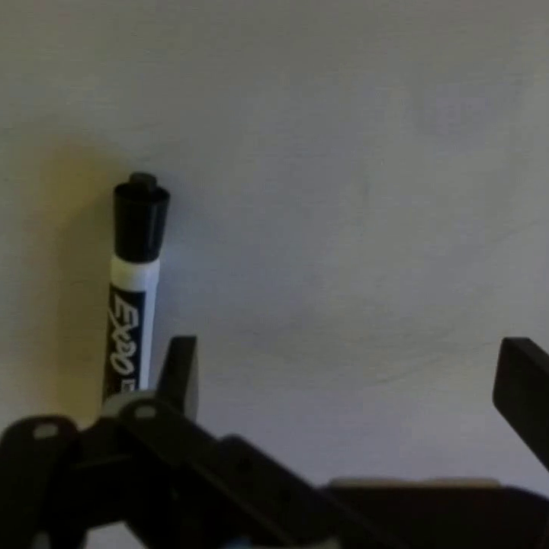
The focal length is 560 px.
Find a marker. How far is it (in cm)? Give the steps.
Pixel: (140, 199)
Edges: (110, 285), (156, 288)
Apparent span = √((156 - 110)² + (288 - 285)²) = 46 px
Real span ≈ 1.6 cm
Distance from the camera = focal length · real span / apparent span = 560 · 1.6 / 46 = 19.5 cm
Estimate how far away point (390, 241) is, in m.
0.214
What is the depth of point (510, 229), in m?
0.215
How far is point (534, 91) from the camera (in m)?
0.188
